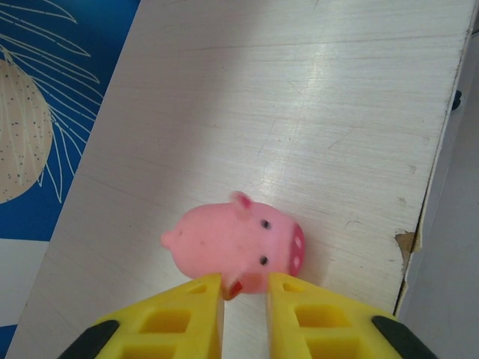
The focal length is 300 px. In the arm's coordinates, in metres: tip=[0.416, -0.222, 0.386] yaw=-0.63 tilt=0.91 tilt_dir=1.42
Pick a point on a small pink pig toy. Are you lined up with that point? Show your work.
Small pink pig toy: at (242, 239)
Going straight down, the gripper lands at: (244, 288)
Offset right in the picture ~ 0.003 m
Offset up in the picture ~ 0.015 m
Picture right, in the arm's axes = (cos(yaw), sin(yaw)) = (cos(-0.63), sin(-0.63)) = (0.808, -0.589)
Picture up, in the arm's axes = (-sin(yaw), cos(yaw)) = (0.589, 0.808)
Move = offset right * picture right + offset up * picture up = 0.003 * (0.808, -0.589) + 0.015 * (0.589, 0.808) = (0.011, 0.010) m
Target = tip + move = (0.416, -0.222) + (0.011, 0.010) = (0.427, -0.212) m
Length of the move = sqrt(0.011**2 + 0.010**2) = 0.015 m
Lined up (within 0.02 m)? 0.015 < 0.02, so yes
